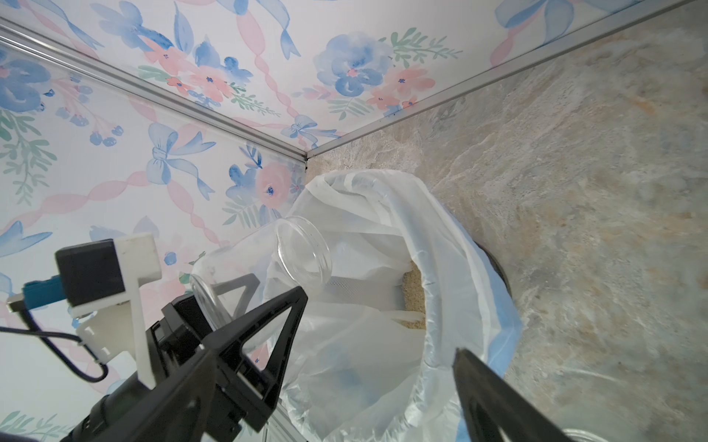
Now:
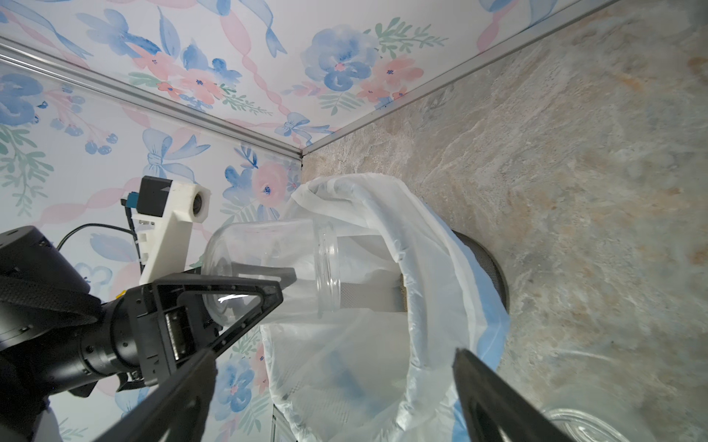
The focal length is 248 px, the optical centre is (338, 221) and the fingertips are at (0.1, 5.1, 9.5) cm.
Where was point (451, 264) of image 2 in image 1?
[468, 267]
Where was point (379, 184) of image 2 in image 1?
[398, 181]
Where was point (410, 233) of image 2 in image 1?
[429, 232]
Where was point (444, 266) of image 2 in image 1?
[461, 268]
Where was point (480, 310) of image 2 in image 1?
[495, 314]
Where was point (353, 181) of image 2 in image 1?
[373, 175]
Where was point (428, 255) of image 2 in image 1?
[446, 256]
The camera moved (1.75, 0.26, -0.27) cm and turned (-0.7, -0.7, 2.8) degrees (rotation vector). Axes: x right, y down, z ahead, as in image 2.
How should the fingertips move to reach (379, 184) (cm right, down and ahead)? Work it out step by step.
Match in image 1: (398, 181)
Lens distortion: small
Without the rotation = (398, 181) rotated by (0.7, 0.7, -2.8) degrees = (399, 175)
Parallax in x = 399 - 379 = 20 px
Pixels from centre = 399 - 338 = 61 px
Depth = (focal length * move right - pixels from centre * move ahead) / parallax = (248 * 1.75 - 61 * (-0.27)) / 20 = (434 - (-16.47)) / 20 = 450.47 / 20 = 22.5 cm
Right of the camera ~ 3.7 cm
Down from the camera ~ -3.1 cm
Offset = (right, down, depth) - fingertips = (3.7, -3.1, 22.5) - (0.1, 5.1, 9.5) = (3.6, -8.2, 13.0) cm
Would closing now pinch that exact spot? no
